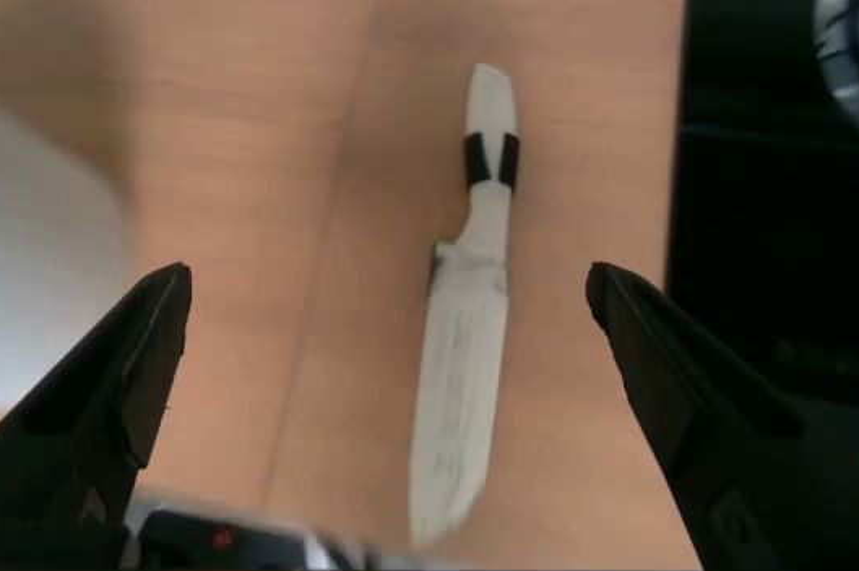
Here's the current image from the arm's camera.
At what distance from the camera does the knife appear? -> 298 millimetres
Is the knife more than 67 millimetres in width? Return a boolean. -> False
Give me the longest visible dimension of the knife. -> 288 millimetres
